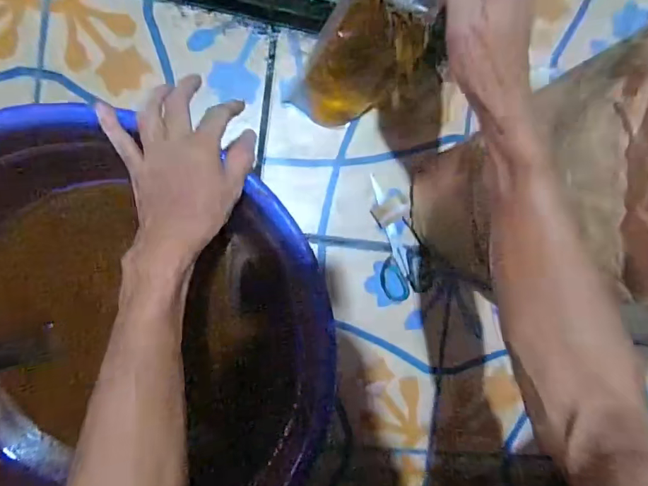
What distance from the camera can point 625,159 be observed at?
1.036ft

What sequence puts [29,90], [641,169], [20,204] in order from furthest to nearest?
[29,90] → [20,204] → [641,169]

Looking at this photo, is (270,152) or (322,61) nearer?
(322,61)

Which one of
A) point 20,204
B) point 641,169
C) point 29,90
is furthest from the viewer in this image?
point 29,90

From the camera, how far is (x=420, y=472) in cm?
56.9

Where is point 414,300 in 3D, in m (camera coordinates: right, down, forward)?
(0.113, 0.072, 0.563)

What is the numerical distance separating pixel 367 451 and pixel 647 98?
47.4cm

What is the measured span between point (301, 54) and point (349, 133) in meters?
0.108

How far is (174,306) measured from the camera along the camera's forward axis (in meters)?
0.321

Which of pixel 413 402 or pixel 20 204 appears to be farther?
pixel 413 402

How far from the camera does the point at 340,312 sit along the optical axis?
1.837 feet

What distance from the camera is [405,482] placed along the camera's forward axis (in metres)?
0.569

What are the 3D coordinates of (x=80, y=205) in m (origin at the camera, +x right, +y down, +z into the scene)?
(-0.255, -0.039, 0.474)

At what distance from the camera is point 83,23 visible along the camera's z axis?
0.509 m

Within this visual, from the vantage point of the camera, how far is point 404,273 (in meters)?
0.558

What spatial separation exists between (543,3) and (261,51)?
0.364 meters

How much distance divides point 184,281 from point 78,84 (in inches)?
12.74

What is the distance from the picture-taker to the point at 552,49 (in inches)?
22.95

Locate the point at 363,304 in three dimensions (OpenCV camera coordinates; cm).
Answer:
(4.9, 7.7, 56.3)

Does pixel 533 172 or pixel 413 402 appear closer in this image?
pixel 533 172

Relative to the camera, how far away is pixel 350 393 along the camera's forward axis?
1.849ft

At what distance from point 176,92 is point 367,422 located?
0.437 meters

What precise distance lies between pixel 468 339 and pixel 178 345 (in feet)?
1.273
